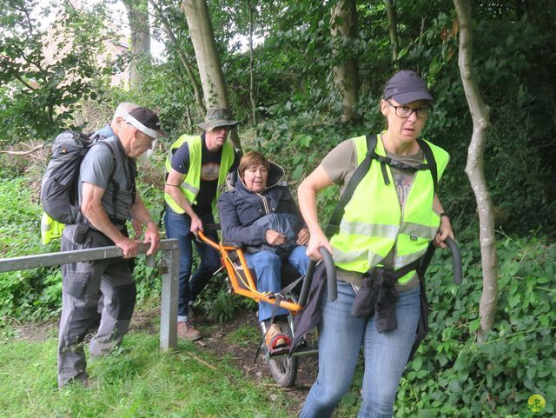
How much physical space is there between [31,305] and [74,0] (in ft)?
18.9

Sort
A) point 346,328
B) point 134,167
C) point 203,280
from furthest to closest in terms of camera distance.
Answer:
1. point 203,280
2. point 134,167
3. point 346,328

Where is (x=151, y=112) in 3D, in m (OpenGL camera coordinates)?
(-0.86, 0.66, -3.53)

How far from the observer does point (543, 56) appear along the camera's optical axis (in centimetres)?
638

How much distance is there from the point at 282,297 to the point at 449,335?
1158mm

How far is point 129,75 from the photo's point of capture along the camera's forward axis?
471 inches

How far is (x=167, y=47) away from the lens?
8766 mm

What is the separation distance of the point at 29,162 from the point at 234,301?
9.25 m

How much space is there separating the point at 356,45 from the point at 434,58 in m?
1.82

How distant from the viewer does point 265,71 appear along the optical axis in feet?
29.0

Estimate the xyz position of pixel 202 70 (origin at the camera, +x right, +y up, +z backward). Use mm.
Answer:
(-892, 1640, -6141)

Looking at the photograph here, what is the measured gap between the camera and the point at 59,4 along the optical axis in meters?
6.66

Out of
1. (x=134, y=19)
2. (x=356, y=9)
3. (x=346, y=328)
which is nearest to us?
(x=346, y=328)

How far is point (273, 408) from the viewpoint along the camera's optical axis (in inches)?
140

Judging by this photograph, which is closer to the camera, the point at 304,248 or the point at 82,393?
the point at 82,393

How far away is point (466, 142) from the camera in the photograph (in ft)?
19.7

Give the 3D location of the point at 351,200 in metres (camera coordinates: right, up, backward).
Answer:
(0.34, 0.04, -2.40)

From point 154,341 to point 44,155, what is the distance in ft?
25.3

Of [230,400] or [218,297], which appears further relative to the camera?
[218,297]

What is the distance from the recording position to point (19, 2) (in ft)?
18.7

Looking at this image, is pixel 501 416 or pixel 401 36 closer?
pixel 501 416

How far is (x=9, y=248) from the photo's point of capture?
692 cm

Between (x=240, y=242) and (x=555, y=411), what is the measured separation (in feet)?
7.95
